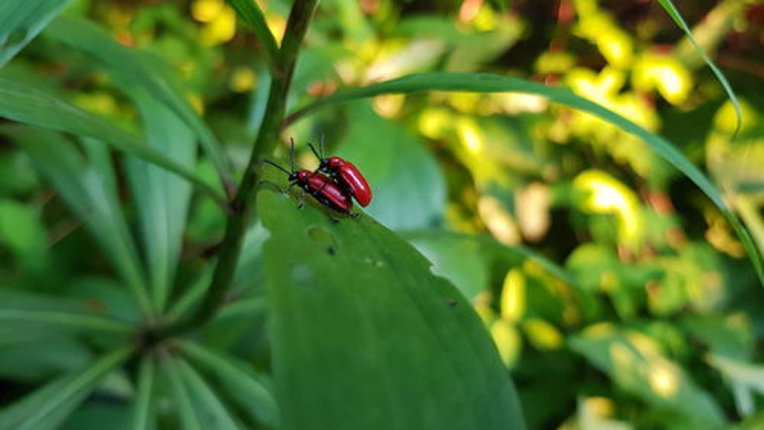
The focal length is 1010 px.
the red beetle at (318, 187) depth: 113 mm
